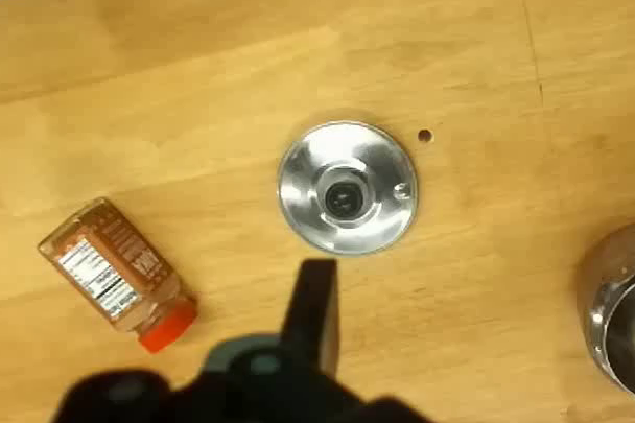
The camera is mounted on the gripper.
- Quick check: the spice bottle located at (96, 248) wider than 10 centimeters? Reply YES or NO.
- NO
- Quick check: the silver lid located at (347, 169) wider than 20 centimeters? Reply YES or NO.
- NO
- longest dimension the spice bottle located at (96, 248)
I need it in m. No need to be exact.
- roughly 0.11 meters
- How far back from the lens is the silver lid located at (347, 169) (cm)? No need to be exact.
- roughly 50 centimeters
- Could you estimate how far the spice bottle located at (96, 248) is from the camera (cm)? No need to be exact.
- roughly 51 centimeters
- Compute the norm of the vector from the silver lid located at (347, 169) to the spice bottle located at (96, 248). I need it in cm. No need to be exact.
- roughly 18 centimeters
